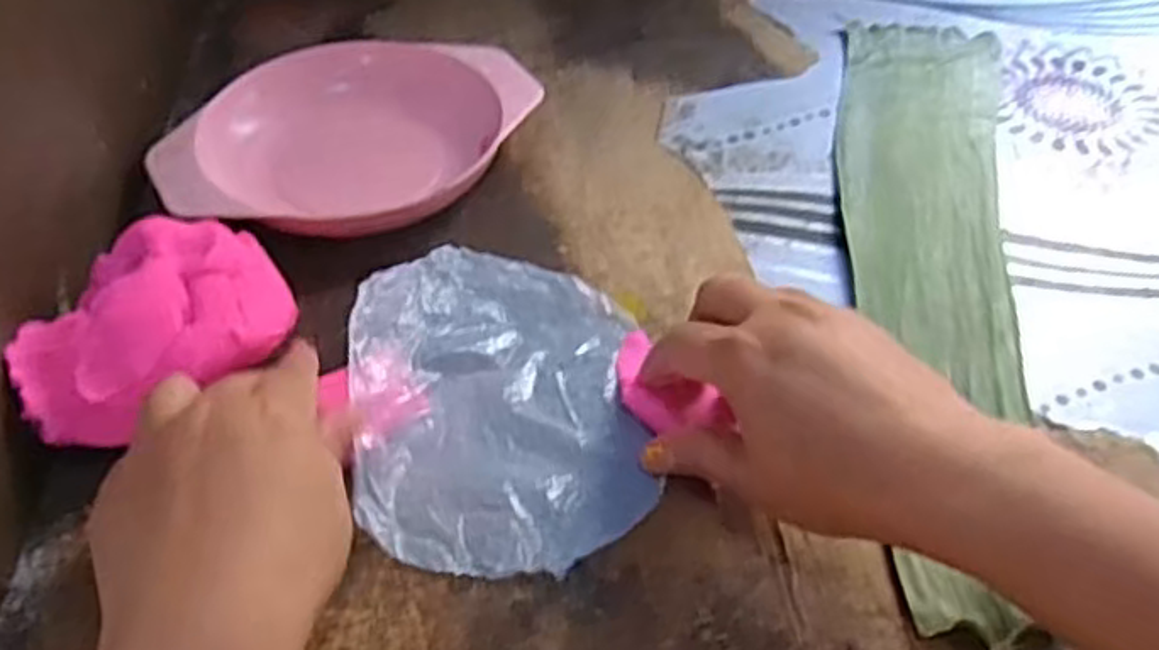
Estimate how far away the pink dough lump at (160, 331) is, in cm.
39.5
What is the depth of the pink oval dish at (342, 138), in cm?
51.3
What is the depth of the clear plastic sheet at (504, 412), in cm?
40.0
